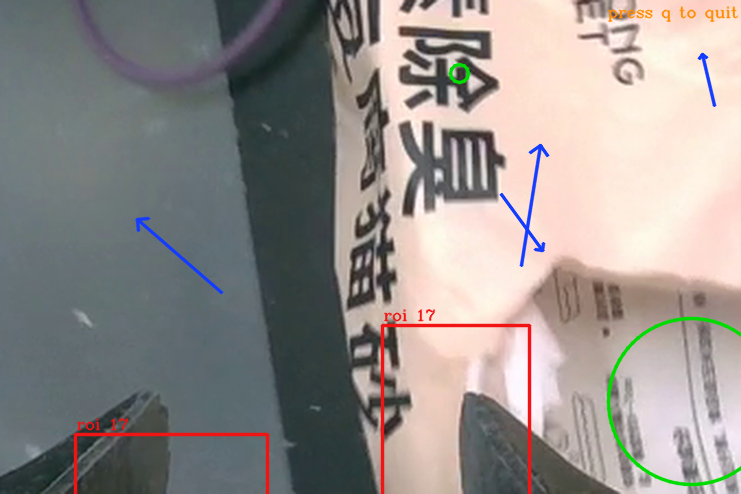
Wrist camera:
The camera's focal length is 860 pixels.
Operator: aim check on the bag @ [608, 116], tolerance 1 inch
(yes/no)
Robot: no
